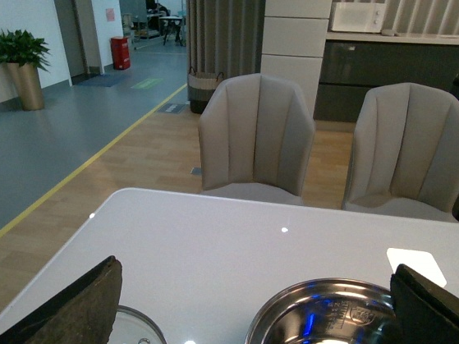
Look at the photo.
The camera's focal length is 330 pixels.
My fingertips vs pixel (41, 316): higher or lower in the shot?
higher

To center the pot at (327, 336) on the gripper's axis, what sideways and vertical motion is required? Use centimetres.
right: 11.6 centimetres / down: 27.2 centimetres

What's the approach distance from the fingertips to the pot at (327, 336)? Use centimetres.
approximately 18.5 centimetres

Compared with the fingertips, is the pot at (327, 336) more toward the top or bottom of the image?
bottom

